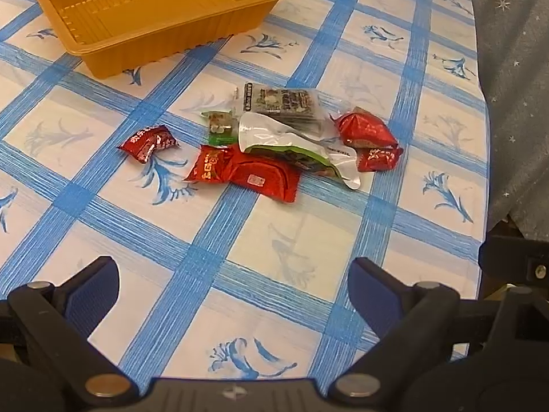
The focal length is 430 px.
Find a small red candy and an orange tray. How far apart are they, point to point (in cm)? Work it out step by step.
Small red candy: at (144, 141), depth: about 36.2 cm
Orange tray: at (122, 4), depth: about 51.5 cm
Difference in the image plane: about 19.7 cm
Depth difference = 51.5 - 36.2 = 15.3 cm
Straight-line distance = sqrt(difference in the image plane^2 + depth difference^2) = sqrt(19.7^2 + 15.3^2) = 24.9 cm
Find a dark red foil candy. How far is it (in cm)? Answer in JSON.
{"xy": [370, 159], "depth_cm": 38.0}
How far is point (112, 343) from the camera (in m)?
0.265
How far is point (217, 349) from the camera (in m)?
0.272
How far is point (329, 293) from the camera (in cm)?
30.6
